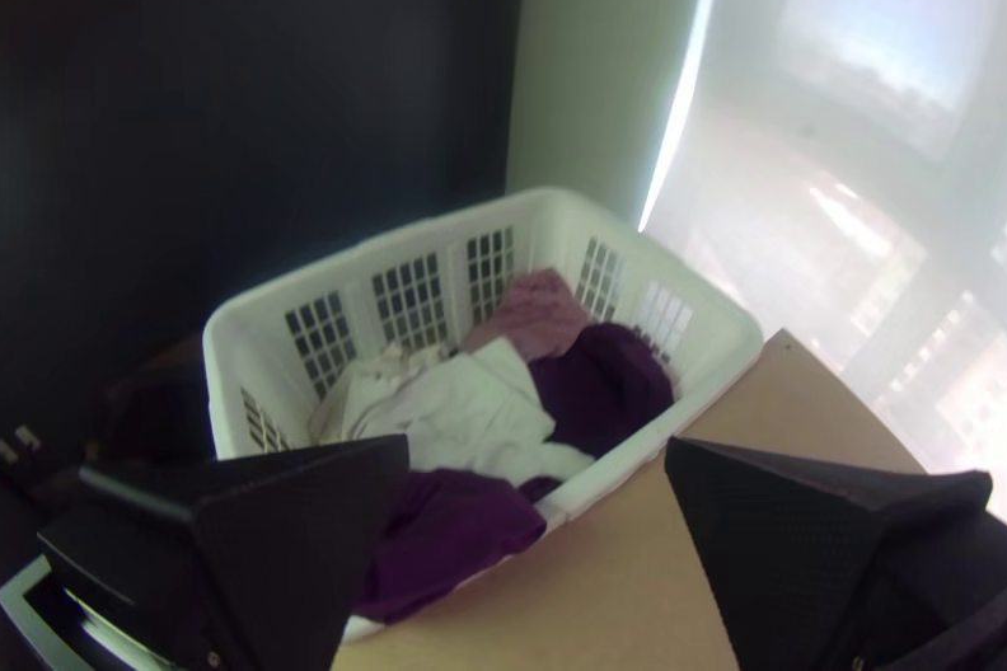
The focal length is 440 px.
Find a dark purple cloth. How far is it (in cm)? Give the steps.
Position in the image: (602, 384)
Edges: (553, 417), (651, 354)
Size in the image = √((651 − 553)² + (417 − 354)²) = 117 px
Physical size ≈ 15.8 cm
Depth = focal length × physical size / size in the image = 440 × 15.8 / 117 = 59.4 cm
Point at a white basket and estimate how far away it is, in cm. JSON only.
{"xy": [407, 289], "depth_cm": 59.7}
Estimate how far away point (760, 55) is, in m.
0.528
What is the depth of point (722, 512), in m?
0.080
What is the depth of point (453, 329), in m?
0.691
